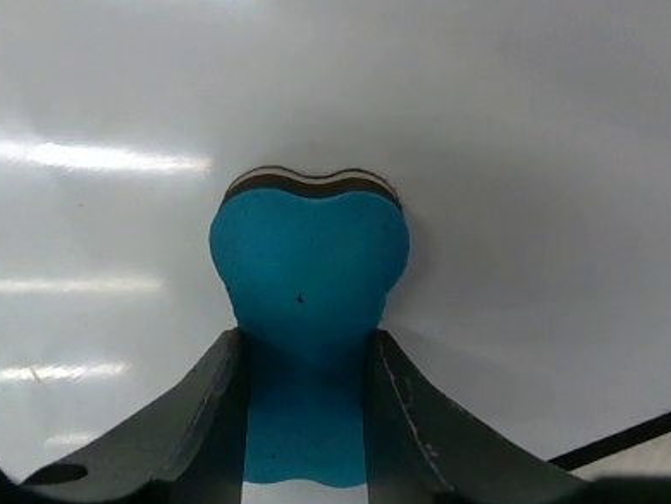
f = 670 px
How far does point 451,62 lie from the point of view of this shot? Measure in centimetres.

14.1 centimetres

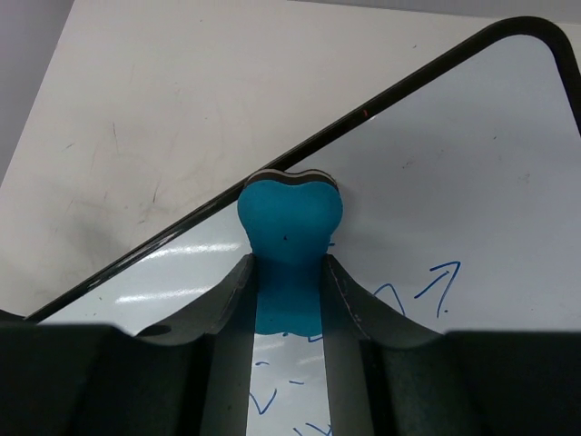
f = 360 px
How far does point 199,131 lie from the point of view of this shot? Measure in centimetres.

36.1 centimetres

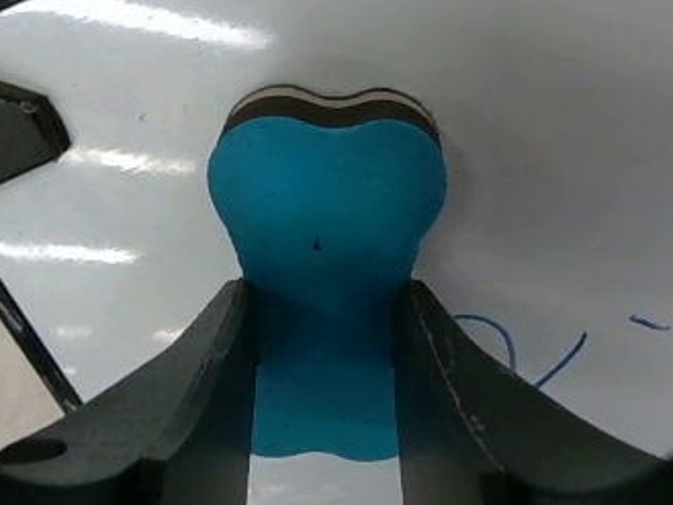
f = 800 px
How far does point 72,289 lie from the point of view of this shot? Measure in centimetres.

17.2 centimetres

